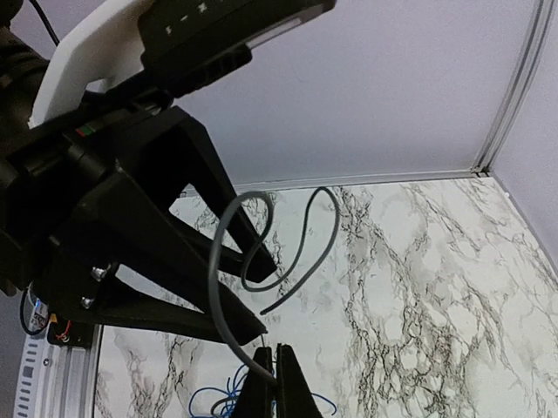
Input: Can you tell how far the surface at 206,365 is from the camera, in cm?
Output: 29.4cm or so.
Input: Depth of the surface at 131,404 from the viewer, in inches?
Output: Around 10.0in.
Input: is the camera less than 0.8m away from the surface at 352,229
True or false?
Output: true
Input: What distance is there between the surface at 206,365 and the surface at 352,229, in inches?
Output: Around 10.6in.
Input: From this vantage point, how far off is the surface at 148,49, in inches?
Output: It's about 2.5in away.
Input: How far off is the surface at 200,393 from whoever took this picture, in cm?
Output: 27.1cm.
